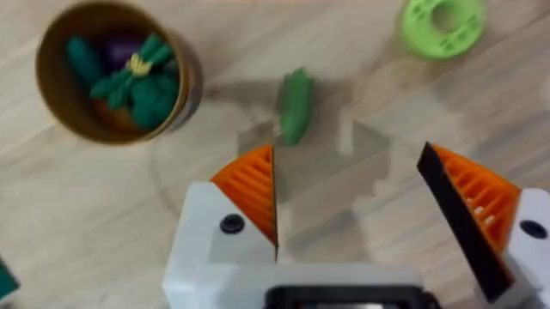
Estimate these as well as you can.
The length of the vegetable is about 9.2 centimeters.
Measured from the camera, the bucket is 35.9 centimeters away.
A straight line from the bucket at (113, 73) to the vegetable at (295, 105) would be 21.2 centimeters long.
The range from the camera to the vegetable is 36.0 centimeters.
